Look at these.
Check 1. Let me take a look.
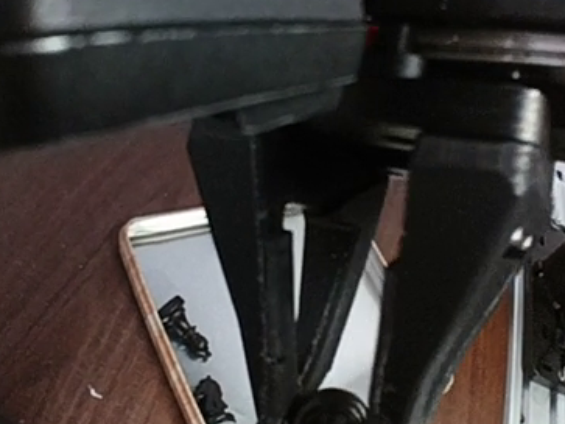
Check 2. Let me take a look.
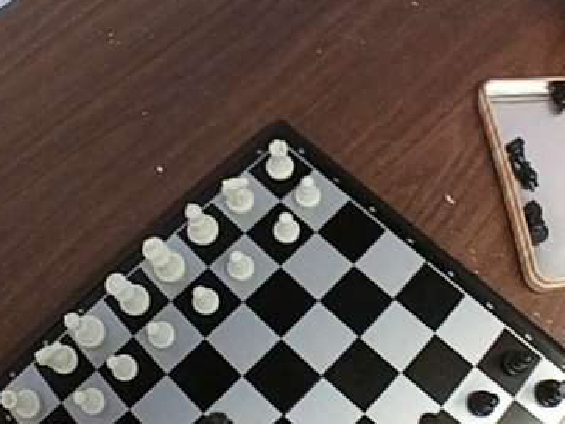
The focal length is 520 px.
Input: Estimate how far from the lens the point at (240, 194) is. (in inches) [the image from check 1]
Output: Roughly 4.2 inches
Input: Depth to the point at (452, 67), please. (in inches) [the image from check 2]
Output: Roughly 15.7 inches
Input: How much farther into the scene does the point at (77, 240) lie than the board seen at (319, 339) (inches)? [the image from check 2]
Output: Roughly 2.0 inches
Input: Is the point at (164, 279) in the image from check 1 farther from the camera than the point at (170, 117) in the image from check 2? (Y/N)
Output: N
